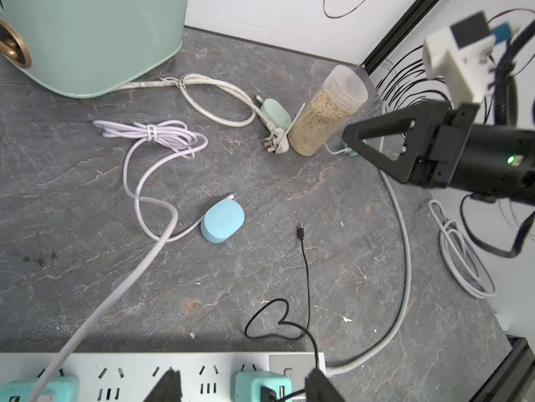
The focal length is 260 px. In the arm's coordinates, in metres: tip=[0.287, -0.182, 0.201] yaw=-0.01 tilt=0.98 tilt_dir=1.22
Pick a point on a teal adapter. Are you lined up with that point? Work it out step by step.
Teal adapter: at (256, 390)
Going straight down, the gripper lands at: (156, 364)
Offset right in the image ≈ 0.070 m
Offset up in the image ≈ -0.018 m
Image right, in the arm's axes = (cos(yaw), sin(yaw)) = (cos(-0.01), sin(-0.01)) = (1.000, -0.010)
Image up, in the arm's axes = (-sin(yaw), cos(yaw)) = (0.010, 1.000)
Move = offset right · image right + offset up · image up = 0.070 · (1.000, -0.010) + (-0.018) · (0.010, 1.000) = (0.070, -0.019) m
Goal = tip + move = (0.287, -0.182) + (0.070, -0.019) = (0.357, -0.201) m
Distance to move = √(0.070² + (-0.019)²) = 0.073 m
Lined up (within 0.02 m)? 0.073 ≥ 0.02, so no
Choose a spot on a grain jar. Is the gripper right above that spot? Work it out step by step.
Grain jar: at (325, 113)
Going straight down, the gripper lands at: (156, 364)
Offset right in the image ≈ 0.195 m
Offset up in the image ≈ 0.320 m
Image right, in the arm's axes = (cos(yaw), sin(yaw)) = (cos(-0.01), sin(-0.01)) = (1.000, -0.010)
Image up, in the arm's axes = (-sin(yaw), cos(yaw)) = (0.010, 1.000)
Move = offset right · image right + offset up · image up = 0.195 · (1.000, -0.010) + 0.320 · (0.010, 1.000) = (0.198, 0.318) m
Goal = tip + move = (0.287, -0.182) + (0.198, 0.318) = (0.485, 0.136) m
Distance to move = √(0.198² + 0.318²) = 0.375 m
Lined up (within 0.02 m)? 0.375 ≥ 0.02, so no
